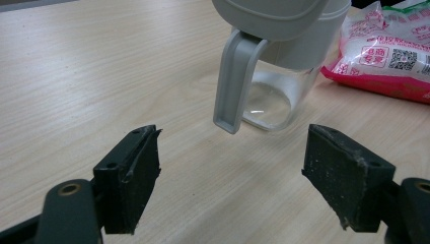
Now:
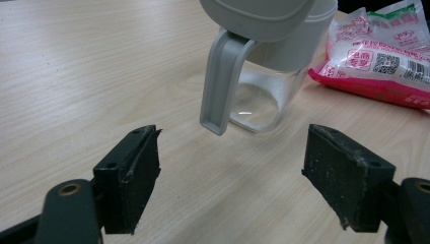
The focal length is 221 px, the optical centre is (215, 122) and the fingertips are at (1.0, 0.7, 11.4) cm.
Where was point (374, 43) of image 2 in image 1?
[390, 38]
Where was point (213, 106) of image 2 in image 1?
[226, 105]
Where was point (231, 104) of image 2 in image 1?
[244, 103]
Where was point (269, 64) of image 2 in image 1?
[281, 63]
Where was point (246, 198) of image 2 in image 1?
[260, 196]
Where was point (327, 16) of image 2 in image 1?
[340, 13]
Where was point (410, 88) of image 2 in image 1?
[428, 84]
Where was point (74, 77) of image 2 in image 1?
[91, 79]
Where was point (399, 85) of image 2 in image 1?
[416, 81]
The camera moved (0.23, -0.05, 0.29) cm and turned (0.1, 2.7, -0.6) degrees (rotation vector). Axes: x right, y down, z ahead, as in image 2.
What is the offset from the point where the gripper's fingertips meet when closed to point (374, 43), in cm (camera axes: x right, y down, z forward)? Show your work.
Same point in image 1: (390, 38)
Lens distortion: small
Corrected for the turn = (390, 38) rotated by (-0.1, -2.7, 0.6) degrees = (374, 43)
Disparity in x = 374 - 374 = 0 px, too small to triangulate
Depth by eye ≈ 24.5 cm
Right of the camera ≈ 17.9 cm
Down from the camera ≈ -8.9 cm
Offset = (right, down, depth) - fingertips = (17.9, -8.9, 24.5) - (1.0, 0.7, 11.4) = (16.9, -9.6, 13.1) cm
If I closed now, would that point be between the fingertips? no
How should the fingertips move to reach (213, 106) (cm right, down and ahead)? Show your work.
Same point in image 1: (226, 105)
Lens distortion: small
Corrected for the turn = (226, 105) rotated by (-0.1, -2.7, 0.6) degrees = (216, 105)
Disparity in x = 216 - 213 = 3 px, too small to triangulate
Depth by eye ≈ 15.6 cm
Right of the camera = (x - centre x) * depth / focal length = (213 - 215) * 15.6 / 221 = -0.1 cm
Down from the camera = (y - centre y) * depth / focal length = (106 - 122) * 15.6 / 221 = -1.1 cm
Offset = (right, down, depth) - fingertips = (-0.1, -1.1, 15.6) - (1.0, 0.7, 11.4) = (-1.1, -1.8, 4.2) cm
If I closed now, would that point be between the fingertips? no
